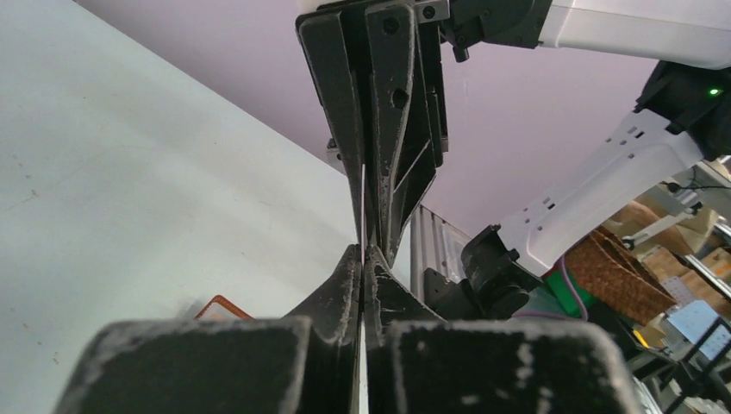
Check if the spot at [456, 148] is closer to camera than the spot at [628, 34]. no
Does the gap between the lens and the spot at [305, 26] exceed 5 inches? yes
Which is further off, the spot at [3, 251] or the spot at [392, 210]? the spot at [3, 251]
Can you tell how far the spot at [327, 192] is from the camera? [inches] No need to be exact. ~23 inches
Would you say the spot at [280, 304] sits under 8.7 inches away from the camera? no
